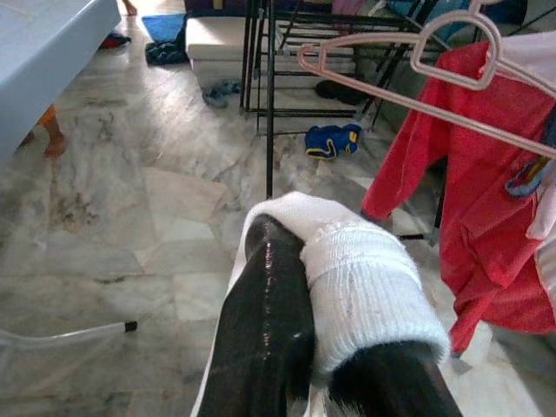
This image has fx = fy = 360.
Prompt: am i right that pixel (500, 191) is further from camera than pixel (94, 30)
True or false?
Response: True.

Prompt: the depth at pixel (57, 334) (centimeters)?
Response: 81.0 cm.

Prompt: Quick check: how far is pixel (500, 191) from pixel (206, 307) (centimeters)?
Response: 68.6 cm.

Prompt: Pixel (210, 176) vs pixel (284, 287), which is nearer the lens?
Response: Pixel (284, 287).

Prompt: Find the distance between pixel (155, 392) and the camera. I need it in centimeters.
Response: 75.1 cm.

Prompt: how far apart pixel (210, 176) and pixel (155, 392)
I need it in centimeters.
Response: 68.5 cm.

